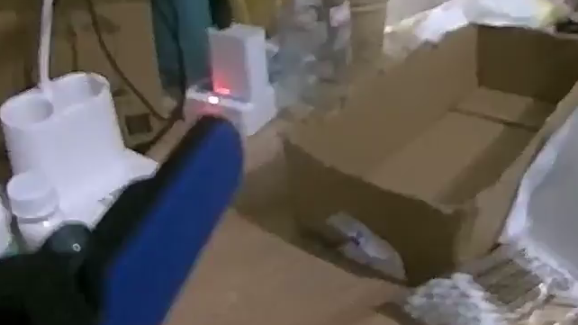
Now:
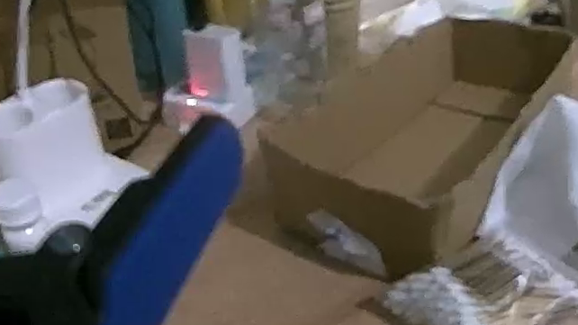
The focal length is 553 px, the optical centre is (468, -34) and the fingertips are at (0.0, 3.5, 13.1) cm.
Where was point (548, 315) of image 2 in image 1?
[567, 324]
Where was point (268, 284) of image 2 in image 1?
[275, 286]
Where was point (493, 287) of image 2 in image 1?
[513, 295]
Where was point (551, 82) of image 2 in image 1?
[576, 91]
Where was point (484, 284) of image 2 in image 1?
[505, 292]
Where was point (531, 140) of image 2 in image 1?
[555, 149]
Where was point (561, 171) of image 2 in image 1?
out of view
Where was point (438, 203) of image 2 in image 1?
[461, 209]
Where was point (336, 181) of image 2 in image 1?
[359, 184]
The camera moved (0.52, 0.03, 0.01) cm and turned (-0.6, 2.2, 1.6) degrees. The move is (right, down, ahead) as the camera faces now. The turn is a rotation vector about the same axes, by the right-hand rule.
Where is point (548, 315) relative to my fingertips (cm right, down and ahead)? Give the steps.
Same point in image 1: (567, 324)
Lens distortion: too large to triangulate
Depth by eye ≈ 22.7 cm
Right of the camera ≈ 3.9 cm
Down from the camera ≈ 16.9 cm
From the fingertips = (right, down, depth) - fingertips = (3.9, 16.9, 22.7) - (0.0, 3.5, 13.1) = (3.9, 13.4, 9.6) cm
Between the fingers? no
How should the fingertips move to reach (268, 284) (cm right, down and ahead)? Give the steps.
Same point in image 1: (275, 286)
Lens distortion: too large to triangulate
Depth by eye ≈ 25.2 cm
Right of the camera ≈ -10.9 cm
Down from the camera ≈ 17.4 cm
From the fingertips = (right, down, depth) - fingertips = (-10.9, 17.4, 25.2) - (0.0, 3.5, 13.1) = (-10.9, 13.9, 12.1) cm
Between the fingers? no
